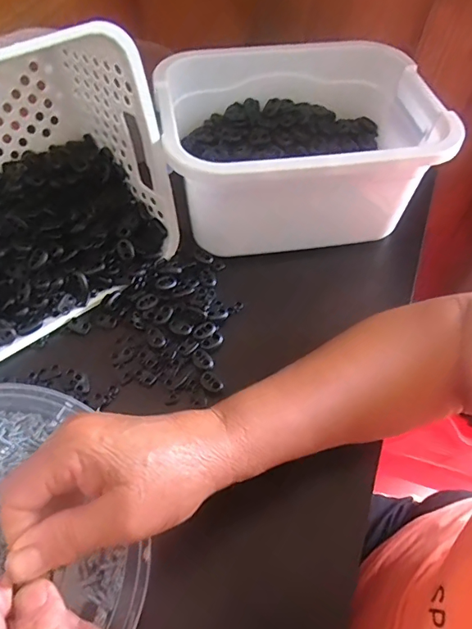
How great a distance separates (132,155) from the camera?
1.342 feet

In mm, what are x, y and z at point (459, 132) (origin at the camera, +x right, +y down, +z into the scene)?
(185, -151, 383)

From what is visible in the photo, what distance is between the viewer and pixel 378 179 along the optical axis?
387mm

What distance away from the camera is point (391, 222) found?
45.7 centimetres

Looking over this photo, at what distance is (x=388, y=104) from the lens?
1.599ft

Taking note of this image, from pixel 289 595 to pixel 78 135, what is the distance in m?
0.519

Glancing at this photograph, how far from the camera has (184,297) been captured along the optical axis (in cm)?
41.9

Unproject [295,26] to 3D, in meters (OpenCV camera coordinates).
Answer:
(0.077, -0.374, 0.597)

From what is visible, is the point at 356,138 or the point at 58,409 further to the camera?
the point at 356,138

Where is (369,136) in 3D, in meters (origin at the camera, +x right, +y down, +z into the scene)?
(0.146, -0.196, 0.506)

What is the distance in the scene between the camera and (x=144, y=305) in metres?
0.415

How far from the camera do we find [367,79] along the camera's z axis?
1.611 feet

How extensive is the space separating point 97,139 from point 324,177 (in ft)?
0.729

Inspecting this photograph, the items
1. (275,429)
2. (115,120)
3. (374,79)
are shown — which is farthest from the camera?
(374,79)

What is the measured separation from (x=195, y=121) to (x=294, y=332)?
26.2 cm

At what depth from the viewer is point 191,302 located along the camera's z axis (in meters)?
0.417

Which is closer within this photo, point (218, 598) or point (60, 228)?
point (60, 228)

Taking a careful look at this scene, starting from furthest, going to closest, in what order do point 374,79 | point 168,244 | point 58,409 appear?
1. point 374,79
2. point 168,244
3. point 58,409

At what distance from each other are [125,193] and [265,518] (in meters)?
0.379

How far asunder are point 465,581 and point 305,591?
0.309 meters

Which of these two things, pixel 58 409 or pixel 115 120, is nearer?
pixel 58 409

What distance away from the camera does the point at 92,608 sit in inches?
11.07

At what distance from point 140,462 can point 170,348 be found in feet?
0.545
